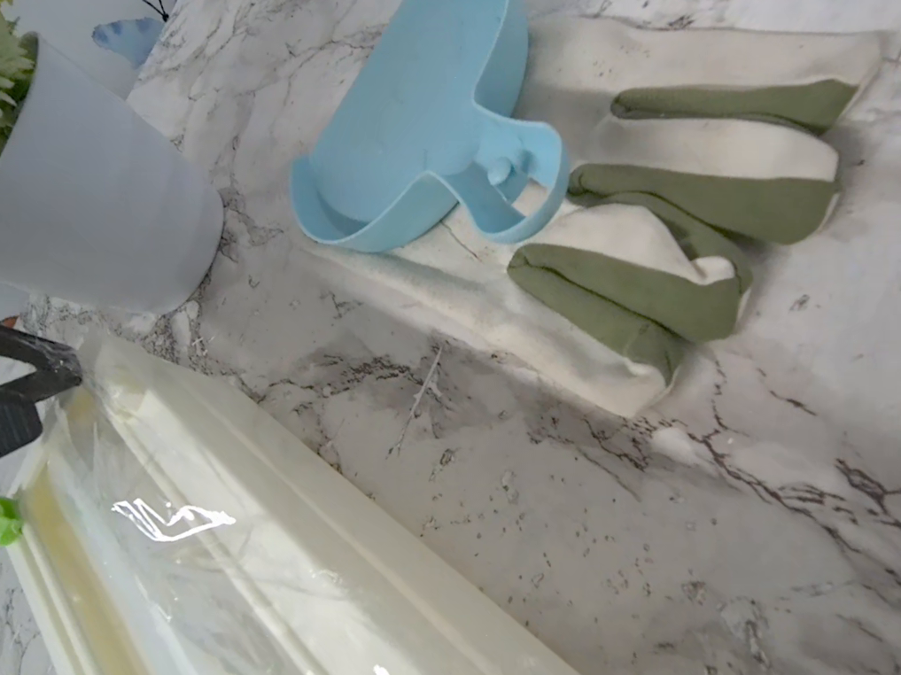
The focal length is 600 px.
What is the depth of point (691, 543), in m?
0.177
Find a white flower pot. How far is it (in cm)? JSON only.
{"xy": [89, 221], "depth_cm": 31.7}
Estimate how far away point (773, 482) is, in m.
0.170
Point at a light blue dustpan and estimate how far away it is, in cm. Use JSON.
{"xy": [421, 147], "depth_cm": 28.4}
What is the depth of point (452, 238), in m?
0.260
